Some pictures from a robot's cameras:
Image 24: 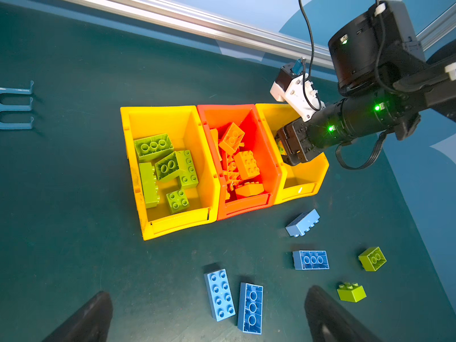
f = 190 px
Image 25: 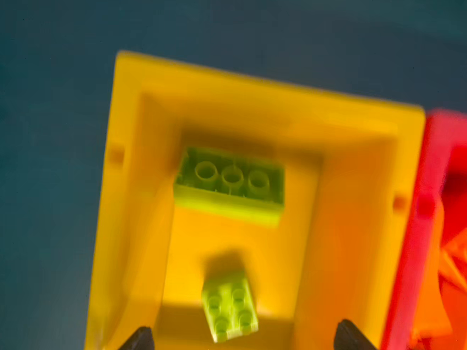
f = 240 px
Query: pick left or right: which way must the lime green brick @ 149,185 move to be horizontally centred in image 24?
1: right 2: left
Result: 1
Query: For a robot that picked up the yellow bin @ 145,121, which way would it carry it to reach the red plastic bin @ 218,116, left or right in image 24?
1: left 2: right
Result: 2
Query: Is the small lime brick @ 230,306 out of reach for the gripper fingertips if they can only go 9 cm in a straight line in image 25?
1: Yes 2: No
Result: 2
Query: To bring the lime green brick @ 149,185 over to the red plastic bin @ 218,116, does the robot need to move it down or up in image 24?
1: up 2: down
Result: 1
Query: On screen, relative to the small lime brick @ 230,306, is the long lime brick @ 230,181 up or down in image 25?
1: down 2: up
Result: 2
